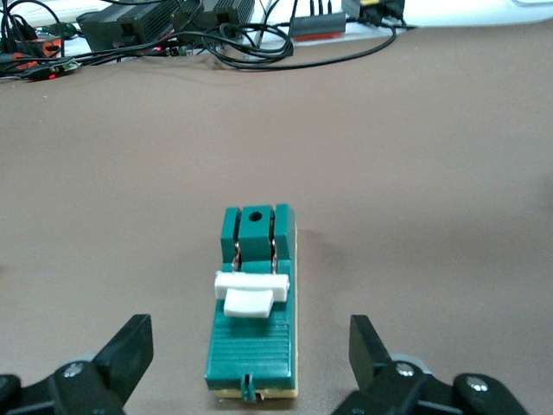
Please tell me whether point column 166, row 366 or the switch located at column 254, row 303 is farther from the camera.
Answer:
Point column 166, row 366 is the more distant one.
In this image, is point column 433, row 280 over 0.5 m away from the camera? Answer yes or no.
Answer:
No.
